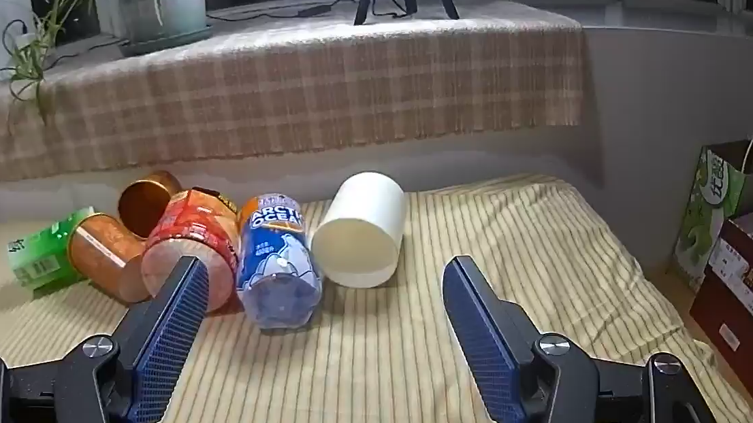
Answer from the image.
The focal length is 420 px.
1. Check the length of the white cup seen at (x=359, y=236). Answer in inches. Just the number.
4.1
2. For the white cup seen at (x=359, y=236), is its width over 5 inches?
No
3. please estimate depth for the copper cup seen at (x=143, y=202)
Answer in inches. Just the number.
17.4
4. Say the depth of the white cup seen at (x=359, y=236). Answer in inches. Just the number.
12.8
